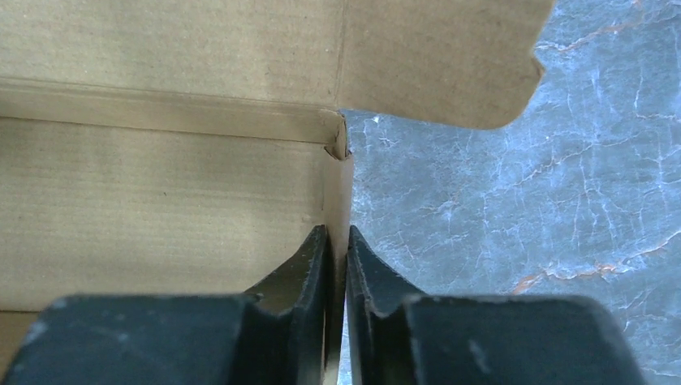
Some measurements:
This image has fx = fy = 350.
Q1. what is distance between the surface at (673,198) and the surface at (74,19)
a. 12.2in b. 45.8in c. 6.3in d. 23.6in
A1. a. 12.2in

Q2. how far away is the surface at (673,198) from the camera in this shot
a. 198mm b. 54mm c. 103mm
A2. a. 198mm

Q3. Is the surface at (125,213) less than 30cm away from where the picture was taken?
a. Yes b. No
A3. a. Yes

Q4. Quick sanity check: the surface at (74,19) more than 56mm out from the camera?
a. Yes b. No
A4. a. Yes

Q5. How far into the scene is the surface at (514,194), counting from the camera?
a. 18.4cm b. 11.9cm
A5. a. 18.4cm

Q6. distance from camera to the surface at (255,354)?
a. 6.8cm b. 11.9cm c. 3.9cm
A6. c. 3.9cm

